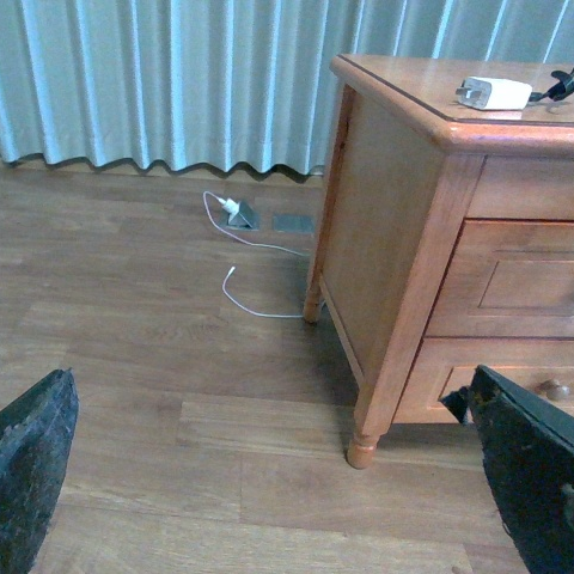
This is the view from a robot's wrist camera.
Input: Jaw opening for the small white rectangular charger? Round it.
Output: 3 cm
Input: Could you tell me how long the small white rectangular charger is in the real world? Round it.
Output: 6 cm
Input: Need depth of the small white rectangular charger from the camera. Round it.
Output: 42 cm
